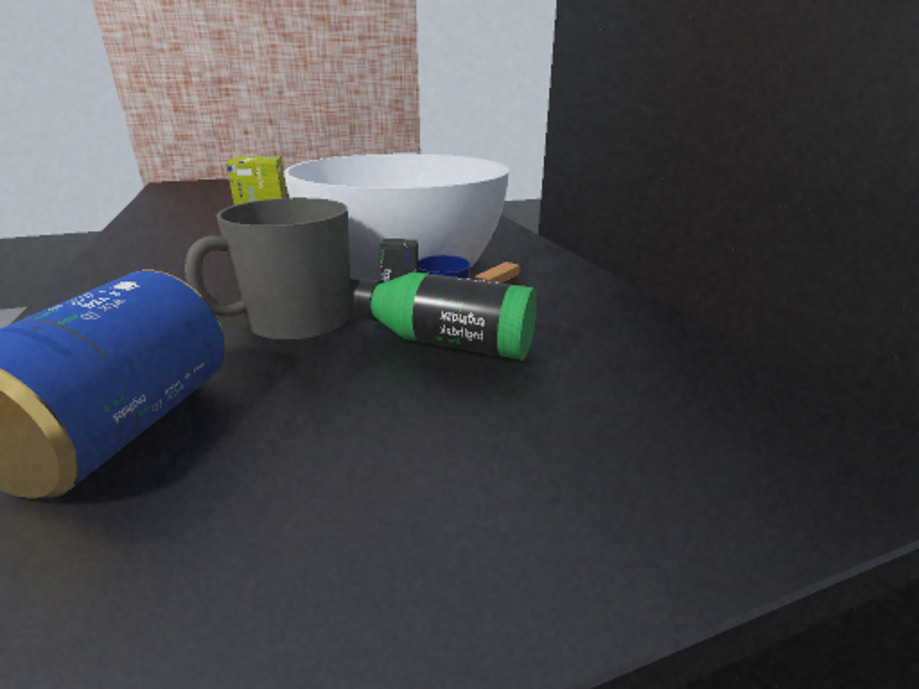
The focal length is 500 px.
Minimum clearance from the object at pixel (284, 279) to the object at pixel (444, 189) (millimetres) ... 15 millimeters
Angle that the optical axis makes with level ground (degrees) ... 28°
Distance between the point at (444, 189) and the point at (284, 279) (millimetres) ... 153 millimeters
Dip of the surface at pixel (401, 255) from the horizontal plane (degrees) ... 90°
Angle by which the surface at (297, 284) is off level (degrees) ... 86°
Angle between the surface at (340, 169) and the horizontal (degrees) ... 85°
